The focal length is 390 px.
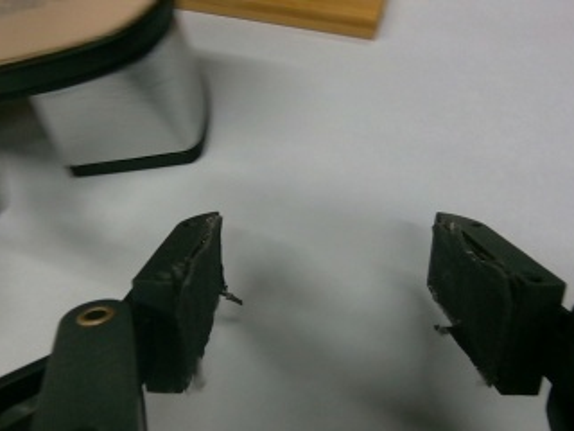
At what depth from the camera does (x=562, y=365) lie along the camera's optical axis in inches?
2.43

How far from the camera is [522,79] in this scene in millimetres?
154

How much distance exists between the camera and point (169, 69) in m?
0.121

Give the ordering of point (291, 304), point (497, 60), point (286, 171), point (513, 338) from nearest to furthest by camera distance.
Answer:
point (513, 338) < point (291, 304) < point (286, 171) < point (497, 60)

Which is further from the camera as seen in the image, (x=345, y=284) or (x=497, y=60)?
(x=497, y=60)

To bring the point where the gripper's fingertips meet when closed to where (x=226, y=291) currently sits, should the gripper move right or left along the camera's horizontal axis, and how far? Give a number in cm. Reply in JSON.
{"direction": "left", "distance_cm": 2.8}

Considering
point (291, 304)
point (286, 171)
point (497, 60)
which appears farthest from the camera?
point (497, 60)

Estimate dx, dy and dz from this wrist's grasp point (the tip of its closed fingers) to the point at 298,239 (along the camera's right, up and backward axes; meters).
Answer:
(-0.006, -0.001, -0.011)

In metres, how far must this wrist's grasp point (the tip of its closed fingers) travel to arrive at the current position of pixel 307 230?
0.014

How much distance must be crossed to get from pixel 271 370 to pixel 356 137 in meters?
0.086

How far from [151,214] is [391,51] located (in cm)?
12.0

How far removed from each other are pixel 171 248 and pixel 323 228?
6.0cm

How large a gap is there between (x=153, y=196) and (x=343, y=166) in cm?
6.7

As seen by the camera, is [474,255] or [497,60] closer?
[474,255]

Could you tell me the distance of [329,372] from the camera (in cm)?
10.3

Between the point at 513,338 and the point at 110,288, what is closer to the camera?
the point at 513,338

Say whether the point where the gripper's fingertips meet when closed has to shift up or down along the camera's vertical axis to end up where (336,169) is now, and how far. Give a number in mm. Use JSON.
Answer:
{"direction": "up", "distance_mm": 22}

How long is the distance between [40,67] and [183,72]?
41mm

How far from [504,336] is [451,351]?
4.3 cm

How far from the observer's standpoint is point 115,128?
12.7 cm

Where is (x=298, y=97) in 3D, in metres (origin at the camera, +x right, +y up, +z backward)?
(0.005, 0.047, -0.155)

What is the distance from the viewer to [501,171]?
0.434 feet

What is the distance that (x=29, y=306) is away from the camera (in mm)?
118

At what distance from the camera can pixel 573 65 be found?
15.6 centimetres

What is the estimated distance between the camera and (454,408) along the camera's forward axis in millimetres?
97

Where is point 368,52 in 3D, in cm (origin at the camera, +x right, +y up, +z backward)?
(3.5, 7.0, -16.7)

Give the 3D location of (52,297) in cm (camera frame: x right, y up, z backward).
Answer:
(-7.1, -2.5, -11.9)
